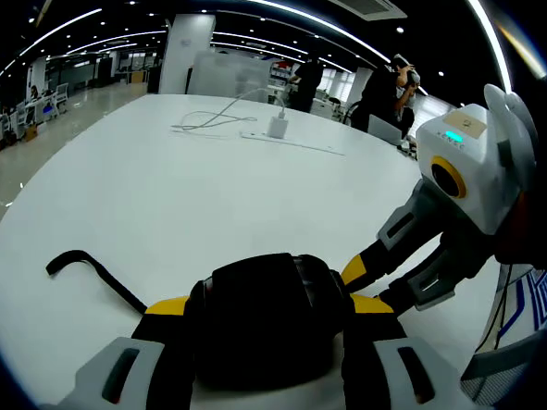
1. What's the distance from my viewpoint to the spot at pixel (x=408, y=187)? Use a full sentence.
The spot at pixel (x=408, y=187) lies at roughly 21.0 inches from the camera.
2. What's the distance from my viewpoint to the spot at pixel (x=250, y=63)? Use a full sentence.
The spot at pixel (x=250, y=63) lies at roughly 35.2 inches from the camera.
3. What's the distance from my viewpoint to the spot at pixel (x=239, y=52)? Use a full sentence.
The spot at pixel (x=239, y=52) lies at roughly 183.5 inches from the camera.
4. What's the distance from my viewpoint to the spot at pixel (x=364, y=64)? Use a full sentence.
The spot at pixel (x=364, y=64) lies at roughly 175.4 inches from the camera.
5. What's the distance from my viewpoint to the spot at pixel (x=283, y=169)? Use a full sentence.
The spot at pixel (x=283, y=169) lies at roughly 13.9 inches from the camera.
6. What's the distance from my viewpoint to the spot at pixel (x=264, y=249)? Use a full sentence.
The spot at pixel (x=264, y=249) lies at roughly 7.8 inches from the camera.
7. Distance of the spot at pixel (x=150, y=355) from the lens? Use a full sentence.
By my estimate, the spot at pixel (x=150, y=355) is 1.8 inches from the camera.
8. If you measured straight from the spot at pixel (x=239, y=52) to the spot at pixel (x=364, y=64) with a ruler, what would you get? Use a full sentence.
From the spot at pixel (x=239, y=52) to the spot at pixel (x=364, y=64) it is 153.4 inches.
